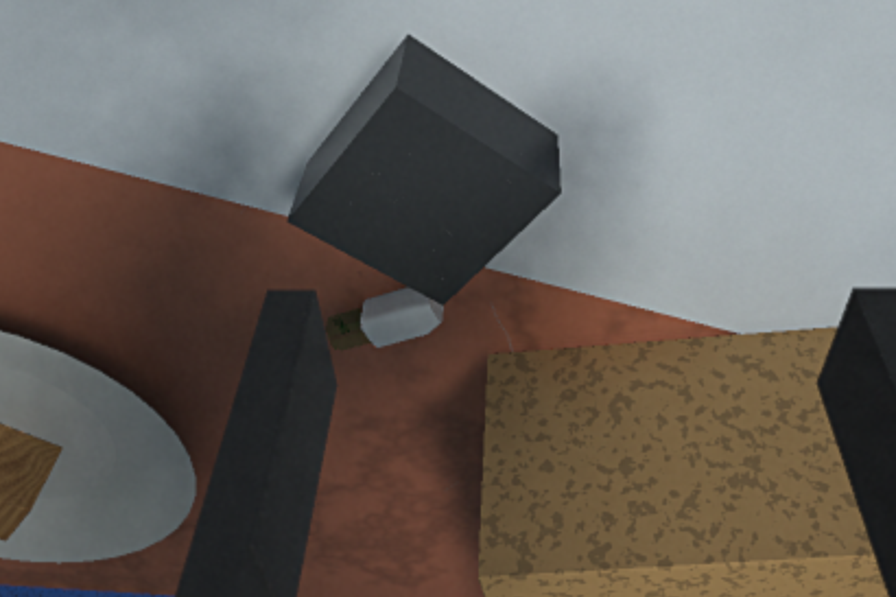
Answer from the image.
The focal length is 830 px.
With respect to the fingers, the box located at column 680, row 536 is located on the right.
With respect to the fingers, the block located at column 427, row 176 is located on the left.
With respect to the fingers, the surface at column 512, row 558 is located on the left.
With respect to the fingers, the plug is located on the left.
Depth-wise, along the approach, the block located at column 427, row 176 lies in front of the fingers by 9.3 cm.
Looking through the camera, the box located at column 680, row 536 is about 25.1 cm away.
